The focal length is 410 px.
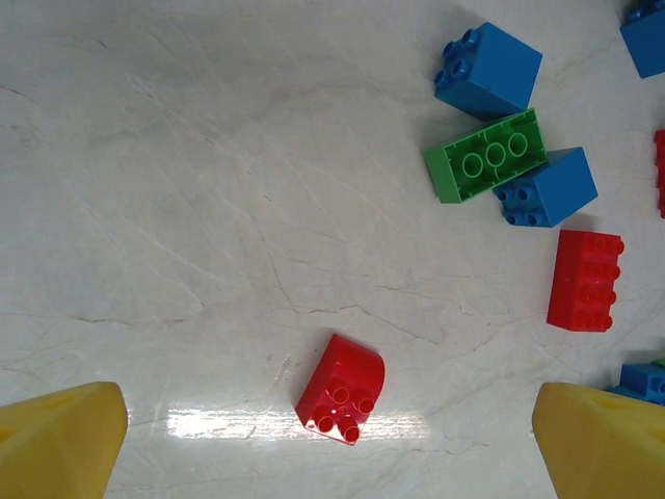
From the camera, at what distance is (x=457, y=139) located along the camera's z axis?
216 mm

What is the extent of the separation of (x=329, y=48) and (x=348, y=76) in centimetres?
1.7

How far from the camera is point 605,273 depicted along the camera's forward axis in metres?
0.255

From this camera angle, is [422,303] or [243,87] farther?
[422,303]

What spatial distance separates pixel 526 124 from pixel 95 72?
0.221 metres

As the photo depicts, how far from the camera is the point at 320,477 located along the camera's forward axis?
0.231m

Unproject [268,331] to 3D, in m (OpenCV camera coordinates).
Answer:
(-0.030, 0.042, 0.213)

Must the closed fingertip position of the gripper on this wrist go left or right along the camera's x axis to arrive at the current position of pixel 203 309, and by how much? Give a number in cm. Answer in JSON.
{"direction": "left", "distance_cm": 6.2}

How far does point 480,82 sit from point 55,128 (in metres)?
0.200

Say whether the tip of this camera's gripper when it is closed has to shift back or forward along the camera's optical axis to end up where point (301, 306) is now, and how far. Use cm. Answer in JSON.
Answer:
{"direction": "forward", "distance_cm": 12.5}

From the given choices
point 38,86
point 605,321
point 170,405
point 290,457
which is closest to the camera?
point 38,86

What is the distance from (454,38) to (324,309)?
0.170 metres

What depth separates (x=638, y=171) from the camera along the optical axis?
28.6cm

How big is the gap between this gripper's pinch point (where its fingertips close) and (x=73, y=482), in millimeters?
52

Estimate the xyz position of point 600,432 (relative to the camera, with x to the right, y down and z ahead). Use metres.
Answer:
(0.049, 0.033, 0.072)

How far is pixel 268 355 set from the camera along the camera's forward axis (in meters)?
0.215

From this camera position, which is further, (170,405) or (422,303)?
(422,303)

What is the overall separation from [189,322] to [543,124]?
0.794 feet

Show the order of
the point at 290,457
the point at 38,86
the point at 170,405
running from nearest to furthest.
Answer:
the point at 38,86 → the point at 170,405 → the point at 290,457

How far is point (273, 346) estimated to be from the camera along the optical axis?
0.706 feet

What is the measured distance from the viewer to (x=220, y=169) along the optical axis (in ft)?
0.652

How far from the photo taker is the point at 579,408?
0.255 feet

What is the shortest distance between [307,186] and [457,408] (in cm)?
16.7

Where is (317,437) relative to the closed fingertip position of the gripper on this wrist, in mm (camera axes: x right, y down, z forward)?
(-6, 69, 135)

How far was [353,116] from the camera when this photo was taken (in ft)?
0.712

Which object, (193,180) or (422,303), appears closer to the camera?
(193,180)

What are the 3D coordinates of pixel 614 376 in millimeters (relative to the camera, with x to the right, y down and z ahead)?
(212, 93, 297)
